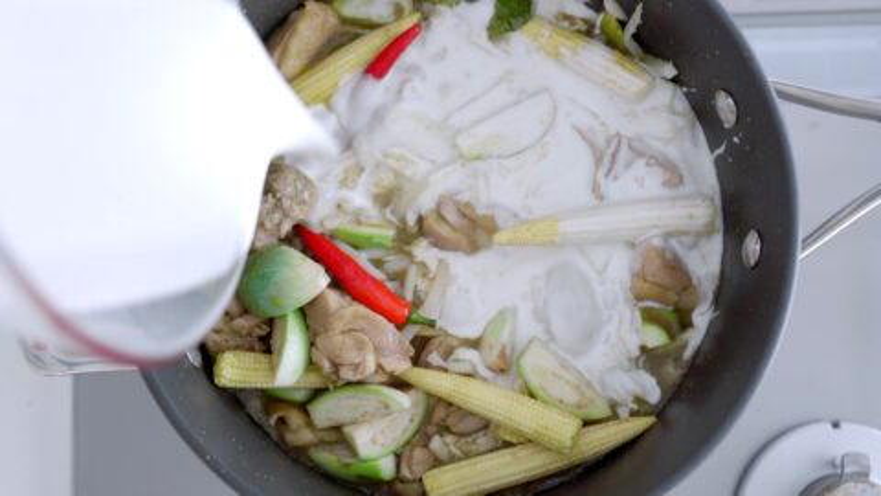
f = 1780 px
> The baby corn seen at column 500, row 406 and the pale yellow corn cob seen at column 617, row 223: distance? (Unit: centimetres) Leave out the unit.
9.2
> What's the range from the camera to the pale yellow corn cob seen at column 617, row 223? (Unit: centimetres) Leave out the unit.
73.9
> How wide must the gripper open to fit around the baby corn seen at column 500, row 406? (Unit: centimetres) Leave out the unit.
1.4
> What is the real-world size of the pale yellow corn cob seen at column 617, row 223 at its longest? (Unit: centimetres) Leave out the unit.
9.4
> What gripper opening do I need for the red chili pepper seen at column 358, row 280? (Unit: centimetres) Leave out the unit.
1.2
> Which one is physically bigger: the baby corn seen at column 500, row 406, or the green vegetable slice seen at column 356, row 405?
baby corn
